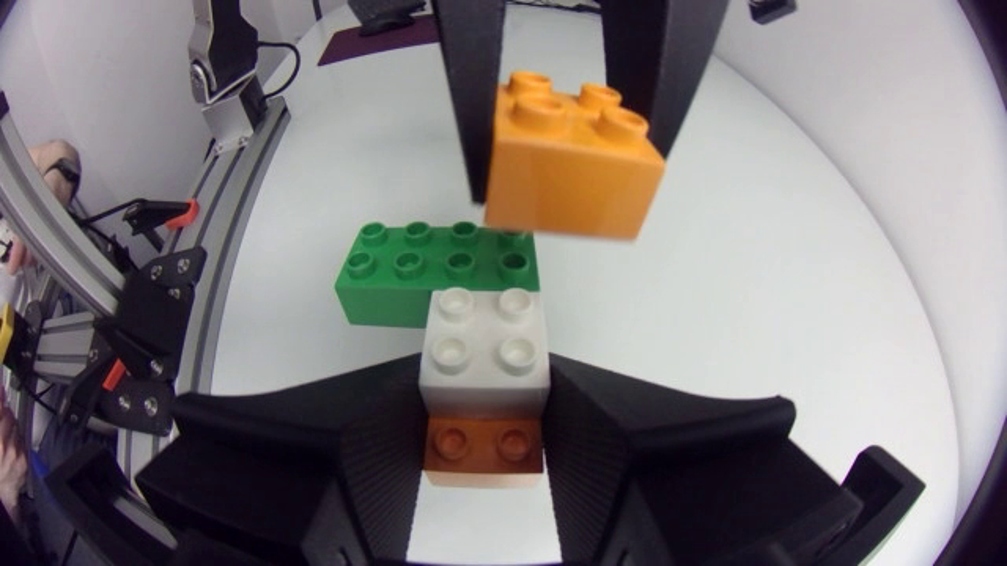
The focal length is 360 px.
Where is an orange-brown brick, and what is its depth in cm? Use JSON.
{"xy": [578, 164], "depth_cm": 5.6}
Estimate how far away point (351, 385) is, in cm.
6.4
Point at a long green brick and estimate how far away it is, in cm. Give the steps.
Pixel: (414, 260)
Opposite edges: (339, 274), (537, 274)
Size in the image = 537 - 339 = 198 px
Physical size: about 6.5 cm
Depth = focal length * physical size / size in the image = 360 * 6.5 / 198 = 11.8 cm
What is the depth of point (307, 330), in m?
0.235
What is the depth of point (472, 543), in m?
0.157
